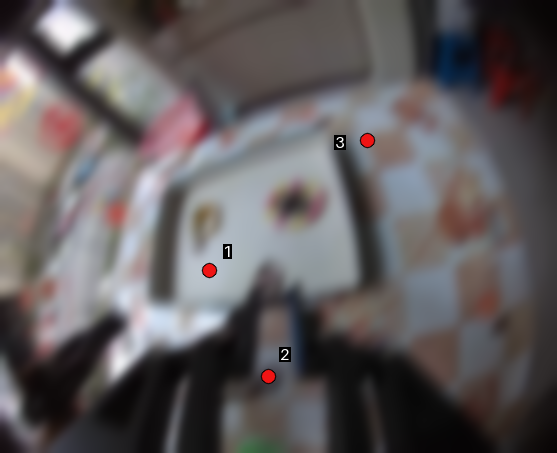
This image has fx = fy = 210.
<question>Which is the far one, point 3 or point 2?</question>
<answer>point 3</answer>
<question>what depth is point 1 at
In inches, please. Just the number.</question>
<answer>11.2</answer>
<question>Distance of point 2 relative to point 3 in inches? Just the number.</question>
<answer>12.8</answer>
